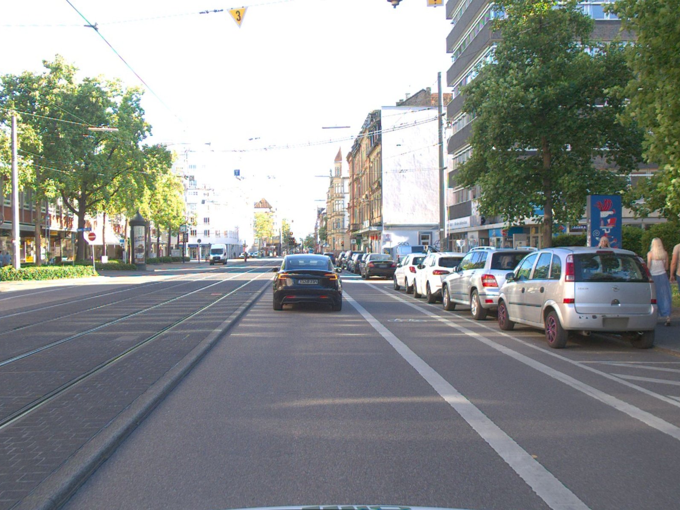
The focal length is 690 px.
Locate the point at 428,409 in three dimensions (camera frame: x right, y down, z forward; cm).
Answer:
(90, 150, 701)

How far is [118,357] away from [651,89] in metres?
14.7

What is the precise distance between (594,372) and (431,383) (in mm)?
2361

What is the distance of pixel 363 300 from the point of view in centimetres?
2160

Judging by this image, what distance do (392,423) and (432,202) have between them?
66.1m

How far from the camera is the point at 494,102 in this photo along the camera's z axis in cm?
2512

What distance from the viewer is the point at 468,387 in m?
7.97

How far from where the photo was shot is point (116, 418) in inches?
247

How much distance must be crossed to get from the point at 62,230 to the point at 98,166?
2338 centimetres

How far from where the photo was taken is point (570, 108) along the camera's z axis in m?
25.7

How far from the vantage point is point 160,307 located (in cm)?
1879

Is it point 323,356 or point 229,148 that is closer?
point 323,356

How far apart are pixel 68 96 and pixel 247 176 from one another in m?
21.8

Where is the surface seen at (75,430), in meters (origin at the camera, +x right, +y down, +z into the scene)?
(-2.33, 1.47, 5.98)

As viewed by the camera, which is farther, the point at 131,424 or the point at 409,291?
the point at 409,291

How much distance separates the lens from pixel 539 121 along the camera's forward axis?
26.3 metres

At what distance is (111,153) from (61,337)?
52.4 meters

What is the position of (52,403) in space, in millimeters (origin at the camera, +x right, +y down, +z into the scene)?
(-3028, 1487, 7138)

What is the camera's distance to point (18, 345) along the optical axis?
1134 centimetres

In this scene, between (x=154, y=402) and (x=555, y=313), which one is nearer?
(x=154, y=402)

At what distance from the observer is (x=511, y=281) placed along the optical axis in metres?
14.0

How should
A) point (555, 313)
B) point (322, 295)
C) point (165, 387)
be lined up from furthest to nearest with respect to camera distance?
1. point (322, 295)
2. point (555, 313)
3. point (165, 387)

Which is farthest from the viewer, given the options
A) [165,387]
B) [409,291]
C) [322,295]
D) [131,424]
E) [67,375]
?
[409,291]
